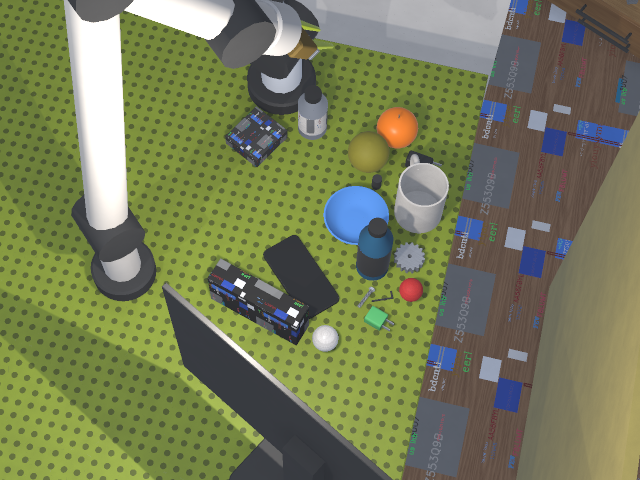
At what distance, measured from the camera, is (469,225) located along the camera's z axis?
298.2 centimetres

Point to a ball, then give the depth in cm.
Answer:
[411,289], 191.3 cm

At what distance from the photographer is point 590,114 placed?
3.13 m

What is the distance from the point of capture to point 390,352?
190.7 cm

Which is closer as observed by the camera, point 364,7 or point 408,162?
point 408,162

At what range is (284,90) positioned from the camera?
6.768 ft

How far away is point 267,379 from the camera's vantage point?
144.6 centimetres

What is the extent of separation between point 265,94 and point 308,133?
10.6 cm

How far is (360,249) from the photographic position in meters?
1.88

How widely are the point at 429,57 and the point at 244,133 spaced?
52.1 cm

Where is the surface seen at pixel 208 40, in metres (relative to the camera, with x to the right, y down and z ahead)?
(-0.139, -0.249, 1.449)

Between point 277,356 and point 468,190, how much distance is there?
4.114 ft

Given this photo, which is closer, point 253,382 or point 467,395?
point 253,382

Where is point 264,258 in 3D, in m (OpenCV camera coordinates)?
(-0.094, 0.031, 1.970)

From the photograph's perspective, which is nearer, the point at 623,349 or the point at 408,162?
the point at 623,349

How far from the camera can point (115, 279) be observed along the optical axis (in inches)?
75.15

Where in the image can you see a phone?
[301, 275]

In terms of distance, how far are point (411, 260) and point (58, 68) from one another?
0.74m

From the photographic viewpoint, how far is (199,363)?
1681 mm
